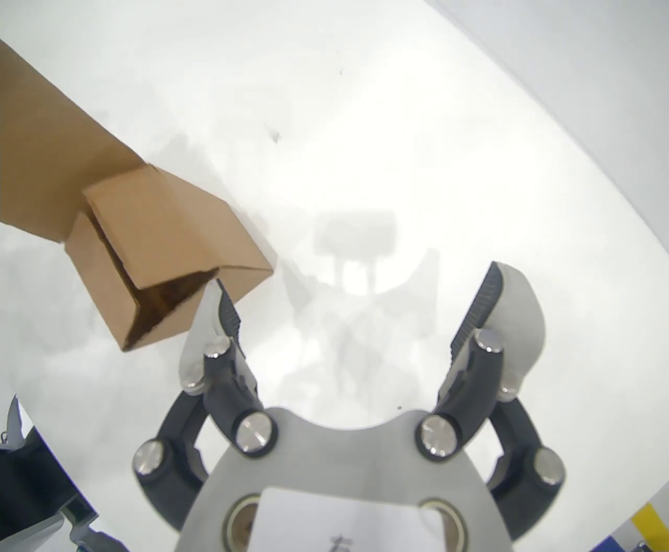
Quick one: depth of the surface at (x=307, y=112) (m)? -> 0.214 m or so.
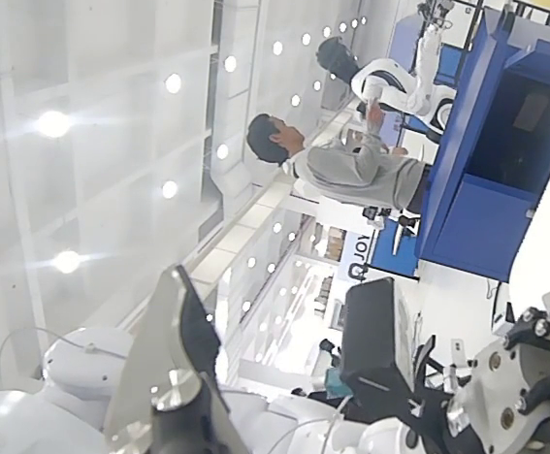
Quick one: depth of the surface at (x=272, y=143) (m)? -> 2.101 m or so.
